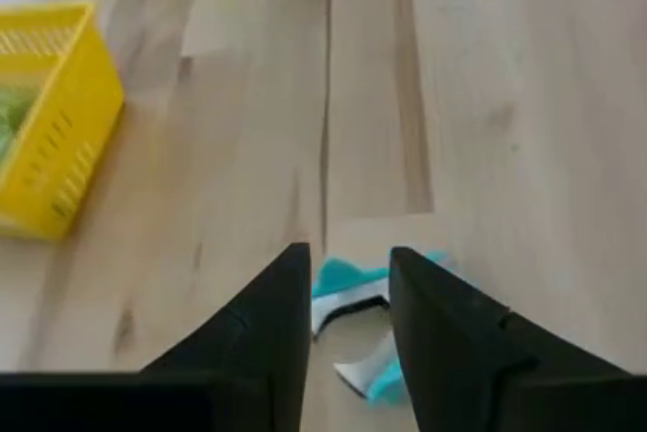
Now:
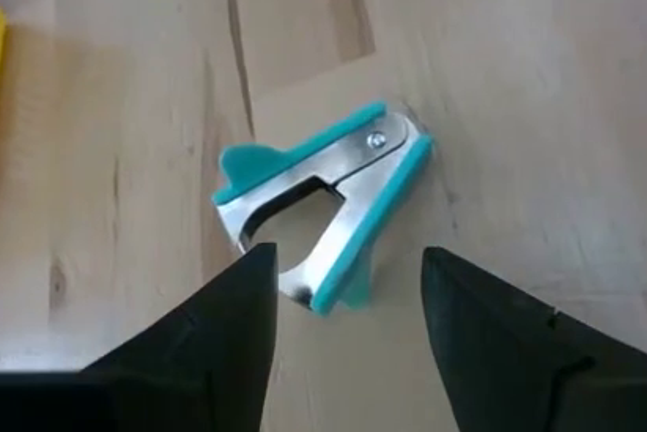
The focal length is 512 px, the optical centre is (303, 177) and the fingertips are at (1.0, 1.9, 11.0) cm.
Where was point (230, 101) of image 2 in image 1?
[310, 217]
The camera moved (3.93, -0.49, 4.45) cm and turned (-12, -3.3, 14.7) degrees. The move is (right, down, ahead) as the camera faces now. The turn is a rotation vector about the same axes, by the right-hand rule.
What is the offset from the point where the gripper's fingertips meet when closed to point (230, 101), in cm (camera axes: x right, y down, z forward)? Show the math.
Match in image 1: (310, 217)
Lens distortion: small
Without the rotation = (310, 217) rotated by (12, 3.3, -14.7) degrees = (336, 103)
Shift in x = 336 − 230 = 106 px
Pixels from centre = 336 − 303 = 33 px
Depth = (focal length × move right − pixels from centre × move ahead) / shift = (512 × 3.93 − 33 × 4.45) / 106 = (2012.16 − 146.85) / 106 = 1865.31 / 106 = 17.6 cm
Right of the camera = (x − centre x) × depth / focal length = (230 − 303) × 17.6 / 512 = -2.5 cm
Down from the camera = (y − centre y) × depth / focal length = (101 − 177) × 17.6 / 512 = -2.6 cm
From the fingertips = (right, down, depth) − fingertips = (-2.5, -2.6, 17.6) − (1.0, 1.9, 11.0) = (-3.5, -4.5, 6.6) cm
Would the fingertips close on that exact spot? no
